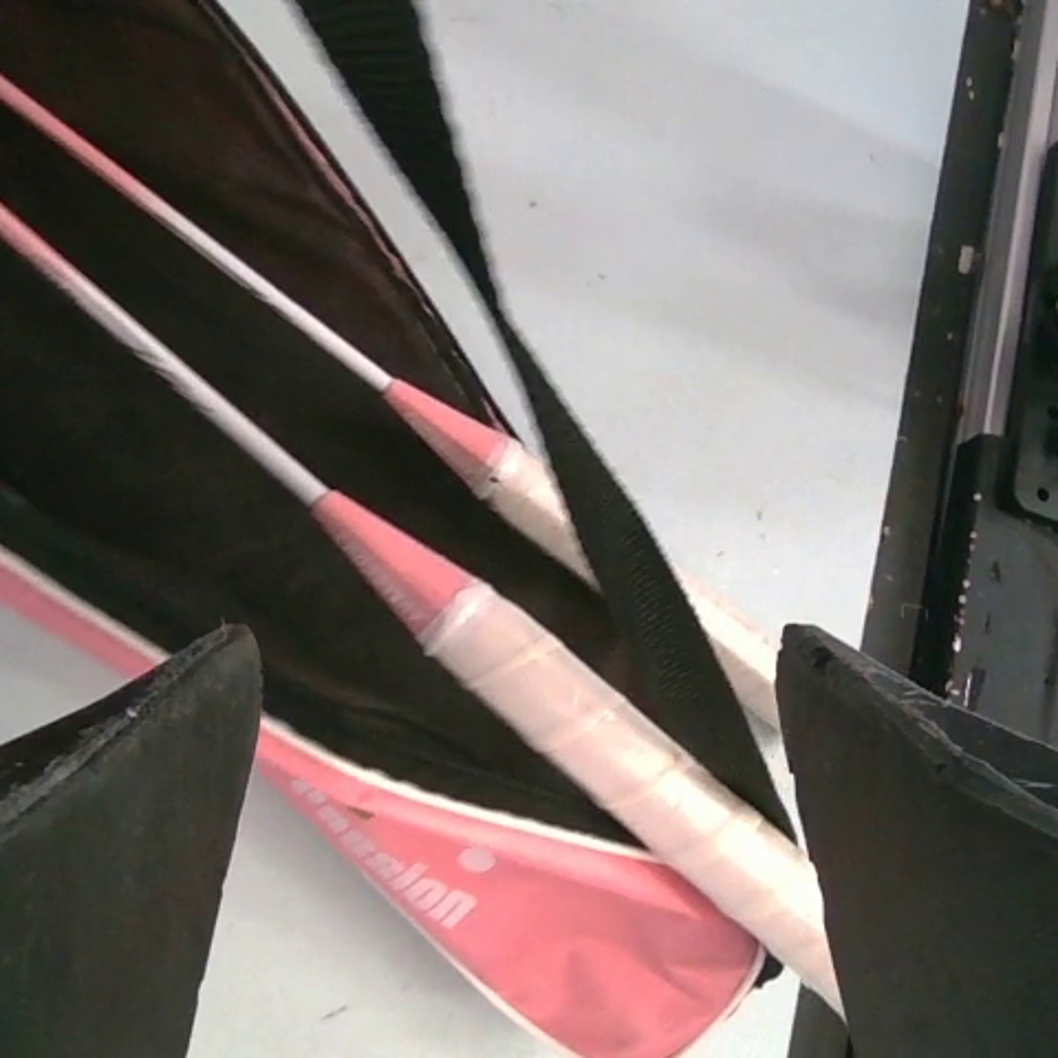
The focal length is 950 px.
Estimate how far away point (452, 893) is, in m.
0.28
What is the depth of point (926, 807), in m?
0.09
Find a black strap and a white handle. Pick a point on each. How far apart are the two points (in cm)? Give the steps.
Black strap: pixel (664, 638), depth ≈ 28.2 cm
White handle: pixel (494, 649), depth ≈ 26.7 cm
Gap in the image plane ≈ 5.0 cm
Depth gap = 28.2 − 26.7 = 1.5 cm
Distance = √(gap in the image plane² + depth gap²) = √(5.0² + 1.5²) = 5.2 cm
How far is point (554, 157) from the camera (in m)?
0.41
